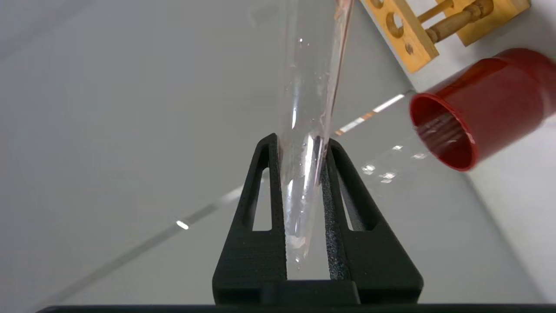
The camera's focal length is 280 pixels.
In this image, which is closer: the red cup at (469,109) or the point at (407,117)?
the red cup at (469,109)

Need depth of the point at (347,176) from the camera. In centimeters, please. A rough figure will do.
11 cm

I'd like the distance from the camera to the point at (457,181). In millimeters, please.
432 mm

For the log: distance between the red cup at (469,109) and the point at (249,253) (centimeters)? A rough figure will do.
22 cm

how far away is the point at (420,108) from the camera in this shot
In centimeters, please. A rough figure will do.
28 cm

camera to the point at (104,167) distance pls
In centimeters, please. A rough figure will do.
46 cm

